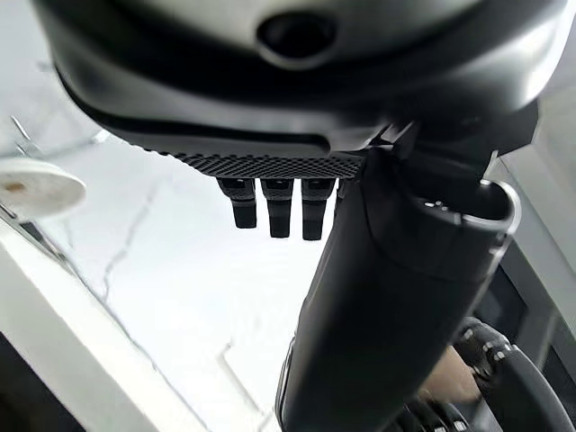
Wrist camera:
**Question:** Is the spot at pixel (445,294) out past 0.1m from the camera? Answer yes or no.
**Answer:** no

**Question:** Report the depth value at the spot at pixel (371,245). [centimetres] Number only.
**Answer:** 7.0

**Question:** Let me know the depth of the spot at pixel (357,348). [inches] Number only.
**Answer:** 3.3

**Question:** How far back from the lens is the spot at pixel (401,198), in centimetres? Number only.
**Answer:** 6.2

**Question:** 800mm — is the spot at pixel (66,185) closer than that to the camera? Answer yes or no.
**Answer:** yes

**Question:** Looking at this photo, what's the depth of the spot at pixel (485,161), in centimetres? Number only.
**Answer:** 6.0

